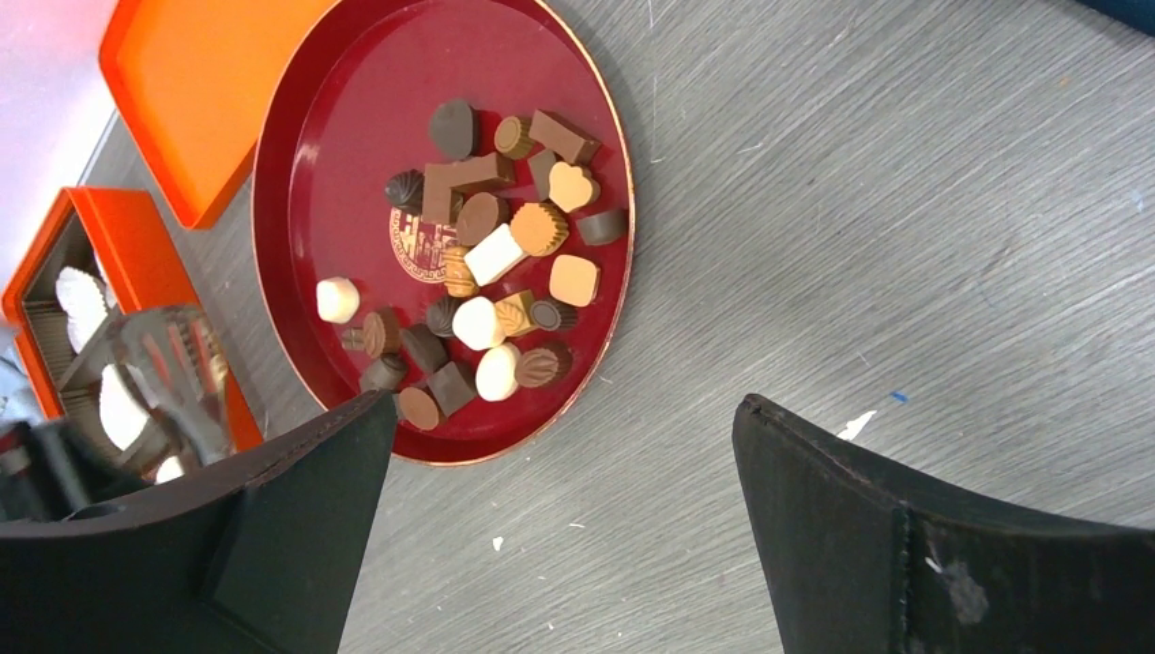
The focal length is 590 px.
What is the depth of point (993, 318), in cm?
25.1
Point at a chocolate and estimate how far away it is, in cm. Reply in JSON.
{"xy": [426, 353], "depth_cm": 37.4}
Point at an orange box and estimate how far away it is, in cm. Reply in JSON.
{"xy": [109, 217], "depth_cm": 49.3}
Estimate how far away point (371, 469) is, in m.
0.14
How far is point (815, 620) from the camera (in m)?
0.10
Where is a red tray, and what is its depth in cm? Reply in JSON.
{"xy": [395, 55], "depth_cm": 38.1}
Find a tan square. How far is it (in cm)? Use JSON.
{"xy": [575, 273], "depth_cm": 32.6}
